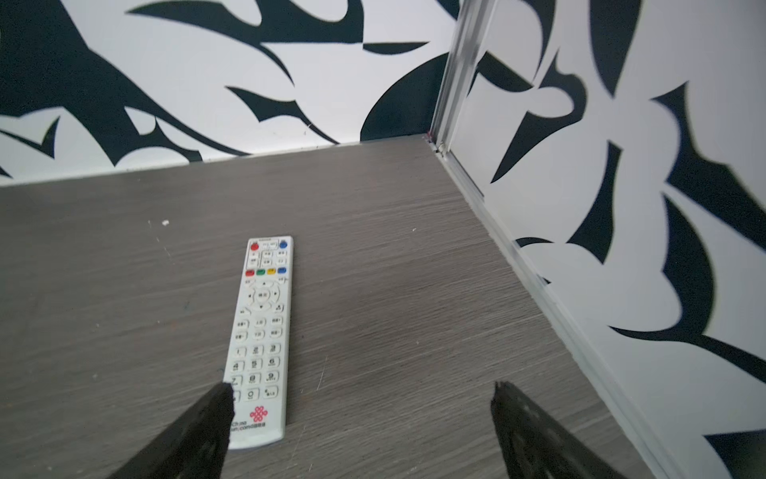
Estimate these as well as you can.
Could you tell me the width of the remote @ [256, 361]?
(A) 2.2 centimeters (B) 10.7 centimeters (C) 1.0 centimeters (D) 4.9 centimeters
D
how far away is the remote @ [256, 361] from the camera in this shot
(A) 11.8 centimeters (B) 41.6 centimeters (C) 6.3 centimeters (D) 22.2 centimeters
D
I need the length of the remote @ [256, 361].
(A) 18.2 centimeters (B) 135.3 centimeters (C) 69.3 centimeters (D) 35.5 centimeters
A
